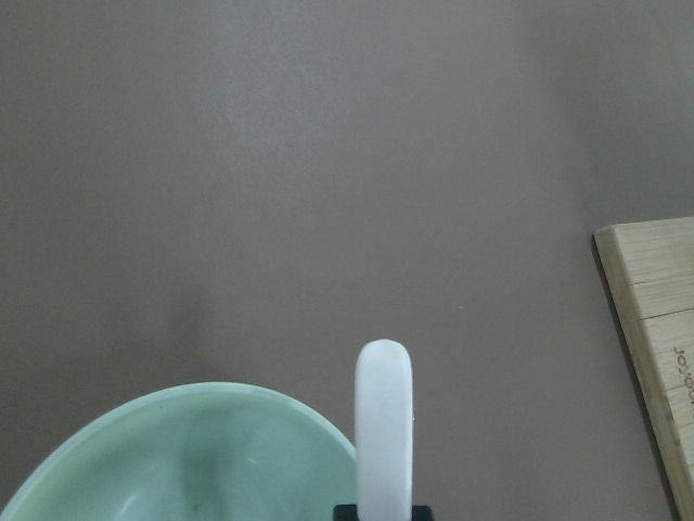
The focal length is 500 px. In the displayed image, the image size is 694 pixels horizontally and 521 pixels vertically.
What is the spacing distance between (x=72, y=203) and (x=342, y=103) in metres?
0.158

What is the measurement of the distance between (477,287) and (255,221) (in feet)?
0.447

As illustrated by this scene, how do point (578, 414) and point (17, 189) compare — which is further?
point (578, 414)

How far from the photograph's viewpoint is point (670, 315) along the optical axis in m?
0.329

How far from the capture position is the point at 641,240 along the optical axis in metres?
0.340

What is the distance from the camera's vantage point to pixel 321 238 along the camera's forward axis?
0.273 m

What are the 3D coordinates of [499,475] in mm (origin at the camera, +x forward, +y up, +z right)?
(272, -115, 82)

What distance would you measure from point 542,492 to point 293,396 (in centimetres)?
15.2

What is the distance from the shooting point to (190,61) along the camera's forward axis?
10.79 inches

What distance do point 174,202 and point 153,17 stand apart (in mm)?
107

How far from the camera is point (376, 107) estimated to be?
0.311 m

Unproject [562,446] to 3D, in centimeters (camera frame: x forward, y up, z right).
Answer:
(29.1, -10.6, 12.4)

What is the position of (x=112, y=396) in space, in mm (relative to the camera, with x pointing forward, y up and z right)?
(217, -57, -101)

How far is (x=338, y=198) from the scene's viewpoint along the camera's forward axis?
0.284m

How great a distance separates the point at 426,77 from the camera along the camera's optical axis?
0.333 metres

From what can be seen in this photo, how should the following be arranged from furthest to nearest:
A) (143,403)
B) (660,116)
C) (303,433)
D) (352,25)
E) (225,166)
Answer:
(660,116) → (352,25) → (225,166) → (303,433) → (143,403)

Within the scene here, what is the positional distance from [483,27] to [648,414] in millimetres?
286

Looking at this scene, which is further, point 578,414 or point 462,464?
point 578,414

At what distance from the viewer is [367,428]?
0.412ft

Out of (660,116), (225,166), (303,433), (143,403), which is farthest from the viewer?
(660,116)

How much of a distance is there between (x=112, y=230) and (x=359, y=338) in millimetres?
132

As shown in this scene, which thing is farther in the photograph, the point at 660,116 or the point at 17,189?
the point at 660,116

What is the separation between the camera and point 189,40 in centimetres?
27.7
